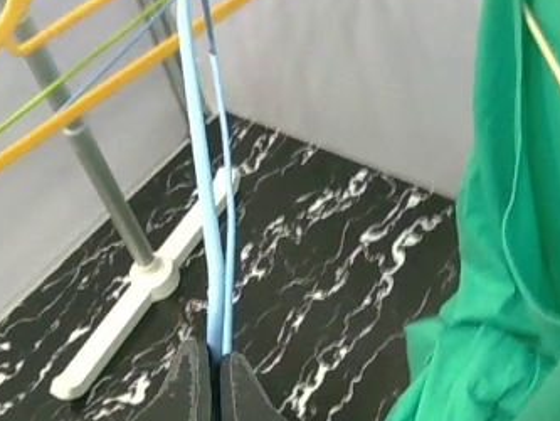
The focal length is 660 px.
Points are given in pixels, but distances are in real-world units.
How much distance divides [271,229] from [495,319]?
32.9 cm

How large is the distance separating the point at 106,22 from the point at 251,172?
27.4 centimetres

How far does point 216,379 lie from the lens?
0.13 m

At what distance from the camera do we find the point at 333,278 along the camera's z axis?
0.77 metres

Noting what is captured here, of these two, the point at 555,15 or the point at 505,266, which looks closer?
the point at 555,15

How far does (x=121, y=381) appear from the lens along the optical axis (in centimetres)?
73.0

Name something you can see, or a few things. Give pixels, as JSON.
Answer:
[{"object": "bare light-blue wire hanger", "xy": [199, 120]}]

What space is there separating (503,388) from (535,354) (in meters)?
0.04

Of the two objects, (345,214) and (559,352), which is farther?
(345,214)

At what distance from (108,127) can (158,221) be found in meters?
0.16

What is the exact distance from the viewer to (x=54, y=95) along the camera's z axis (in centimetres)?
58.6

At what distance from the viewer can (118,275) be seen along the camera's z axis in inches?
33.13

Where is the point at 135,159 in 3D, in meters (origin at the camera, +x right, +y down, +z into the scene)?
(-0.220, -0.077, 0.999)

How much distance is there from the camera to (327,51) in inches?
30.79

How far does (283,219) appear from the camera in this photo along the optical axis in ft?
2.79

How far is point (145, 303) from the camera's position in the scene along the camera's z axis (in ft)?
2.57

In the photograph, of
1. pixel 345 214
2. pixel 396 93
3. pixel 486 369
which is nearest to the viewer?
pixel 486 369

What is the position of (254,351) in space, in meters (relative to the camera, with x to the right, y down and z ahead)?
(-0.029, 0.157, 0.726)
